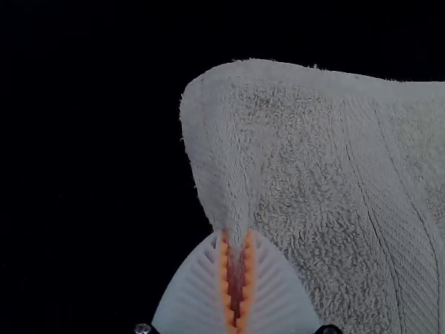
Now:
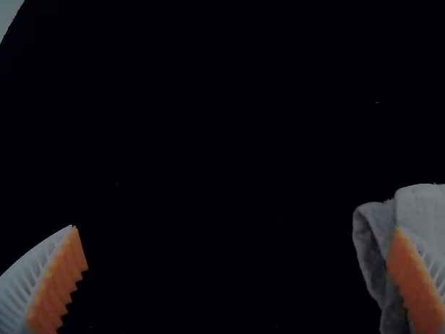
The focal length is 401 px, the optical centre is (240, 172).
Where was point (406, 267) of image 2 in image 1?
on the gripper
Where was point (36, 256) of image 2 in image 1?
on the gripper
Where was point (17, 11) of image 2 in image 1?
out of view
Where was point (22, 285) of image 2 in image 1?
on the gripper
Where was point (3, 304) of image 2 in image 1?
on the gripper
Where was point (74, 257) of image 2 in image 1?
on the gripper
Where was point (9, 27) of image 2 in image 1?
out of view
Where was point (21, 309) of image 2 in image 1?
on the gripper
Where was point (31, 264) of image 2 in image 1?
on the gripper
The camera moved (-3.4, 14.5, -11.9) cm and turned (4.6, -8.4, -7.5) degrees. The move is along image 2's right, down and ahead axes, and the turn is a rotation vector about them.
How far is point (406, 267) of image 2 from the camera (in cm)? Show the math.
Same point in image 1: it moves with the camera, so can't triangulate
Estimated depth ≈ 10.9 cm
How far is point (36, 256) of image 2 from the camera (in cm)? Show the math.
Same point in image 1: it moves with the camera, so can't triangulate
Estimated depth ≈ 9.5 cm
